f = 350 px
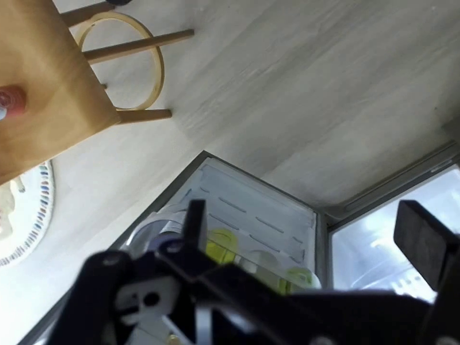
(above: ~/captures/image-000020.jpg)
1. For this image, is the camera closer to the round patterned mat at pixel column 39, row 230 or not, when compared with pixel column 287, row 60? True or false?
false
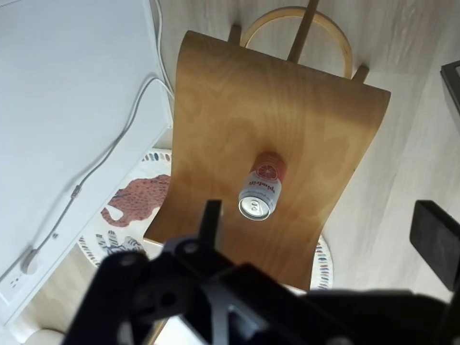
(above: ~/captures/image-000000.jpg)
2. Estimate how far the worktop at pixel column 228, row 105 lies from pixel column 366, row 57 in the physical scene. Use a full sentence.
The distance of pixel column 366, row 57 from the worktop at pixel column 228, row 105 is about 0.70 m.
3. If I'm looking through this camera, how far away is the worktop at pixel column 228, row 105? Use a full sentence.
From the lens, the worktop at pixel column 228, row 105 is about 0.63 m away.
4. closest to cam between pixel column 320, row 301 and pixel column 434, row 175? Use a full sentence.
Between pixel column 320, row 301 and pixel column 434, row 175, the one more in the foreground is pixel column 320, row 301.
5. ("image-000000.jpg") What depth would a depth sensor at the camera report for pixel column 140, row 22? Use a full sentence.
The distance between the camera and pixel column 140, row 22 comes out to 1.10 m.
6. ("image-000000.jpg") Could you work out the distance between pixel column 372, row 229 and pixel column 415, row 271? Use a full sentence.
The segment joining pixel column 372, row 229 and pixel column 415, row 271 has a length of 0.32 m.
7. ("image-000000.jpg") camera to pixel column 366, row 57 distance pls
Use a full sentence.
Pixel column 366, row 57 sits 1.11 m from the camera.
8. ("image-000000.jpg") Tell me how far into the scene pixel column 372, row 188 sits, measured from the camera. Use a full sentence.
The camera sees pixel column 372, row 188 at a depth of 1.39 m.
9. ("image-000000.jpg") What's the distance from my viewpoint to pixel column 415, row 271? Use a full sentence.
The scene depth at pixel column 415, row 271 is 1.57 m.
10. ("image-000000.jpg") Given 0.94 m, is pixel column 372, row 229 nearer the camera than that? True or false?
false
